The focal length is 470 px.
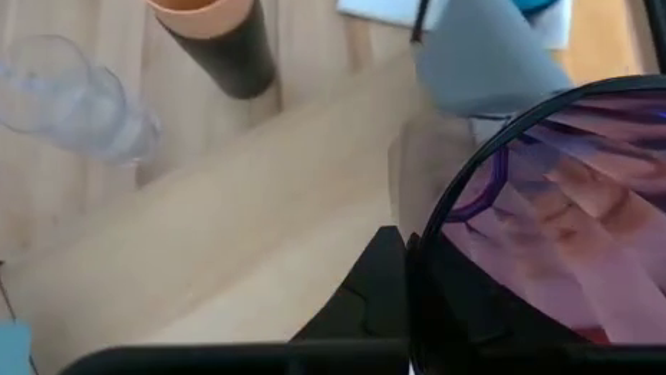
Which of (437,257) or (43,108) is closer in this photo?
(437,257)

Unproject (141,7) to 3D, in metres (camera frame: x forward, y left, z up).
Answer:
(0.490, 0.197, 0.186)

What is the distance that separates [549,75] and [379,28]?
0.247 meters

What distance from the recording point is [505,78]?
27.4 cm

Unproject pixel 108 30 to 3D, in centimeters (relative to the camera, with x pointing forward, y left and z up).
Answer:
(48.6, 22.8, 16.0)

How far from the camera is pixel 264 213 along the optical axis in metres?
0.397

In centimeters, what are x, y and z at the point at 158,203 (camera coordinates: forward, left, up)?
(40.3, 14.4, -1.3)

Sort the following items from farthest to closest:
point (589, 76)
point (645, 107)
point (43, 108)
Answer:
point (589, 76), point (43, 108), point (645, 107)

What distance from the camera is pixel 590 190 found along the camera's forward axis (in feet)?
0.417

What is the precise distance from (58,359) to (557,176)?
0.400 meters

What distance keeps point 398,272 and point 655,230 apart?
8.8 cm

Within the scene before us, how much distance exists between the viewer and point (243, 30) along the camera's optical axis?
34.6 cm

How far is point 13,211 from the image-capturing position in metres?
0.452

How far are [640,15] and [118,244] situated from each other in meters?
0.556

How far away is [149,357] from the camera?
0.120ft

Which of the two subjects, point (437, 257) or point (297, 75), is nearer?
point (437, 257)

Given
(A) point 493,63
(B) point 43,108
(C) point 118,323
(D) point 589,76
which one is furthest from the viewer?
(D) point 589,76

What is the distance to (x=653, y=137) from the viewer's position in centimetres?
11.1

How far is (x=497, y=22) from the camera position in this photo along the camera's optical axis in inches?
10.70

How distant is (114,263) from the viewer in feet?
1.297

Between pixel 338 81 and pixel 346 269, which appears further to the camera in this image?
pixel 338 81

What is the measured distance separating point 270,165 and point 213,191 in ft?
0.171
